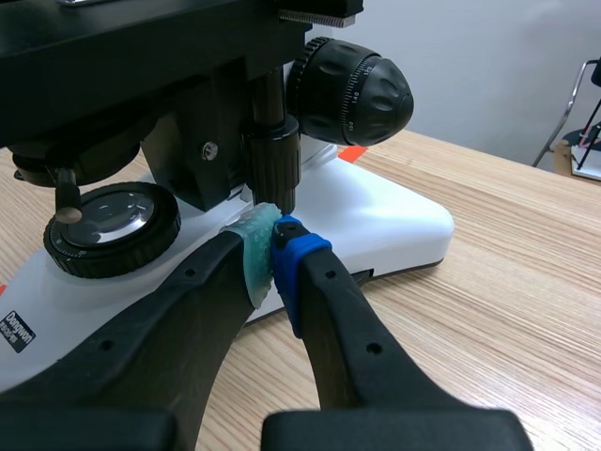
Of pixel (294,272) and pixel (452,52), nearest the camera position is pixel (294,272).
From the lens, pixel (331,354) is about 75 mm away.
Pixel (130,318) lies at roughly 73 mm from the camera.
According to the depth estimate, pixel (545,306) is 247 mm from the camera.
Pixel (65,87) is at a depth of 89 mm.
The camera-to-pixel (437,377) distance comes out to 210 mm.
